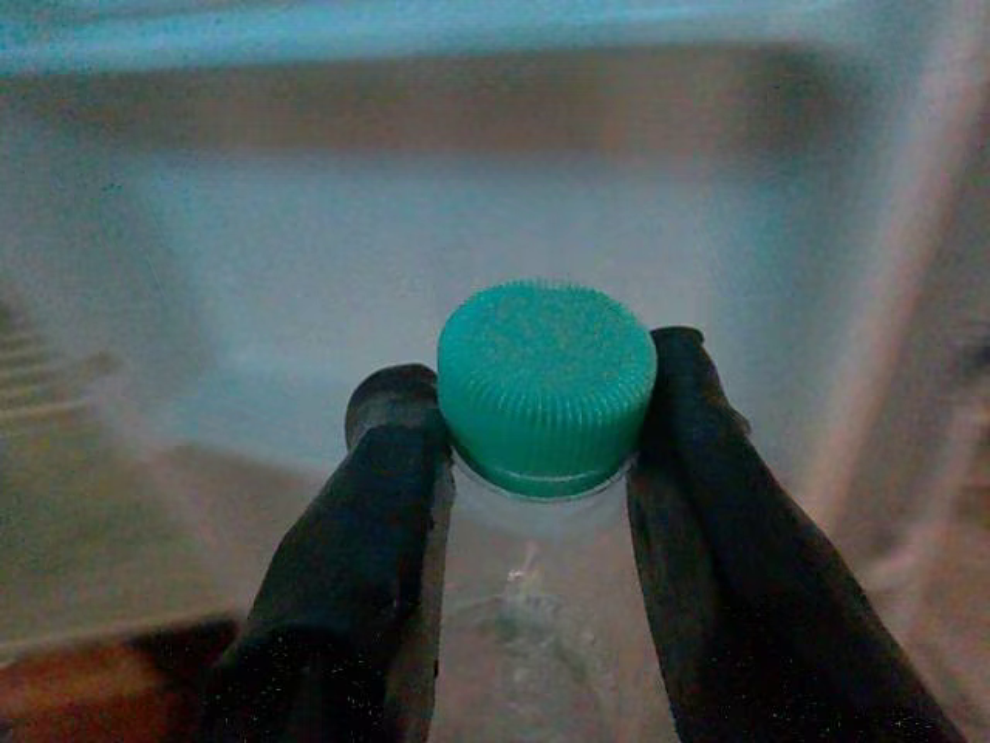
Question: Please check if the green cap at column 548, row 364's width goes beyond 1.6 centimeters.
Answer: Yes.

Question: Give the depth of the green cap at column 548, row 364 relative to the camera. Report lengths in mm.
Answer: 82 millimeters.

